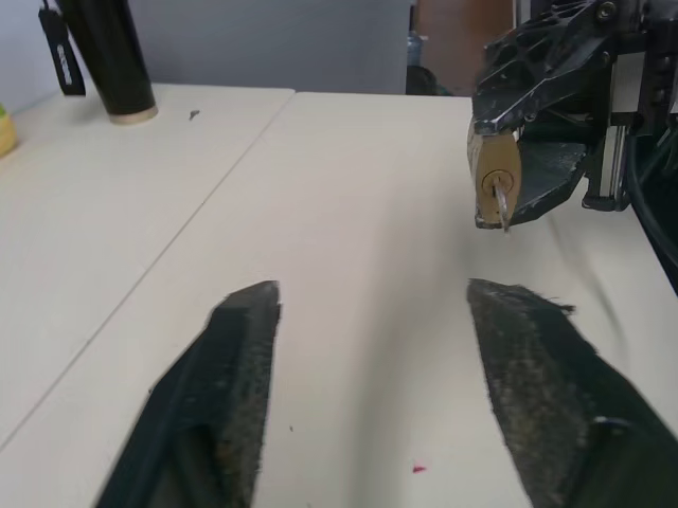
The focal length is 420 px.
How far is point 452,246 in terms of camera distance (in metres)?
0.326

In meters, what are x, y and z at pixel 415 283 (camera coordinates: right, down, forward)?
(0.055, 0.019, 0.298)

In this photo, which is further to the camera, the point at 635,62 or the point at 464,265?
the point at 464,265

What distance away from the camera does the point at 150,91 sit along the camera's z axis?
1.837ft

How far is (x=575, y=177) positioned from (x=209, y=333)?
14.2cm

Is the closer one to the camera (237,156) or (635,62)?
(635,62)

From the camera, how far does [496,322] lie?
0.286ft

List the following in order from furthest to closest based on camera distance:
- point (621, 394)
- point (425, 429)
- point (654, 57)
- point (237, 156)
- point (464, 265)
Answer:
1. point (237, 156)
2. point (464, 265)
3. point (425, 429)
4. point (654, 57)
5. point (621, 394)

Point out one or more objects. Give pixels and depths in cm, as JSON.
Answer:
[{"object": "padlock", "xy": [493, 169], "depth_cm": 11.6}]

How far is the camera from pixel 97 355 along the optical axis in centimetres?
26.8

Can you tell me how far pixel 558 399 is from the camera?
0.211ft

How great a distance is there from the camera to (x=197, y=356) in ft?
0.227

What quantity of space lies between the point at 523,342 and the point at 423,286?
0.728ft

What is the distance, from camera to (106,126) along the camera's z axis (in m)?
0.556

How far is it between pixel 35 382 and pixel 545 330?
0.968 feet

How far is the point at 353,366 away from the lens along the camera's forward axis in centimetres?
24.8

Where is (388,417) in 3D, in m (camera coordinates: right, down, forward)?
(0.026, 0.086, 0.222)

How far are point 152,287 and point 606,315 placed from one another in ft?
1.034
